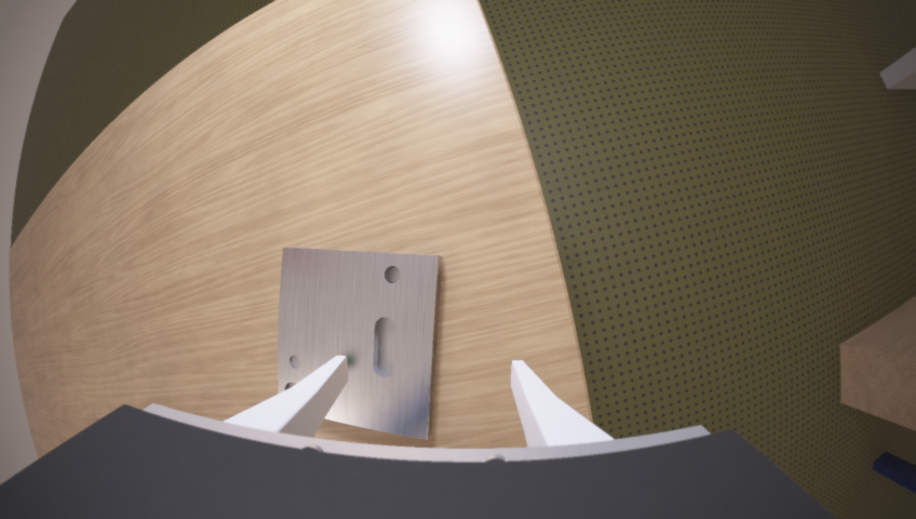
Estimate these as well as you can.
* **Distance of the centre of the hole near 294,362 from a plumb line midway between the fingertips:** 0.14 m
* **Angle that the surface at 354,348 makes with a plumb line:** 90 deg
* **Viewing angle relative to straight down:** 11 deg
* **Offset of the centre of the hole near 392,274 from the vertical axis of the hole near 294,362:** 0.10 m
